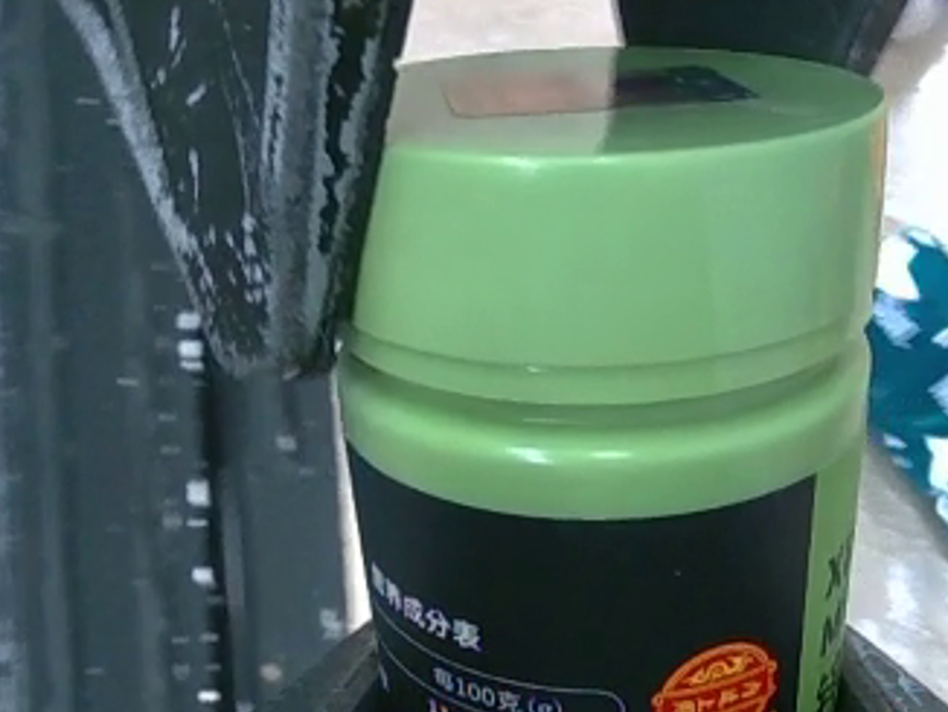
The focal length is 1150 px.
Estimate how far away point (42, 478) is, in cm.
32.9
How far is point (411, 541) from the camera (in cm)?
9.9
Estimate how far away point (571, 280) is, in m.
0.082
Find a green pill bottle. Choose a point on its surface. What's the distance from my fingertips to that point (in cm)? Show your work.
Where the fingertips would meet: at (617, 646), depth ≈ 14.9 cm
Green pill bottle: at (609, 358), depth ≈ 8.5 cm
Ahead = object depth - fingertip depth = 8.5 - 14.9 = -6.4 cm
Right of the fingertips ≈ 0.0 cm
Down from the fingertips ≈ -2.9 cm
Distance = sqrt(ahead^2 + right^2 + down^2) = sqrt((-6.4)^2 + 0.0^2 + (-2.9)^2) = 7.0 cm
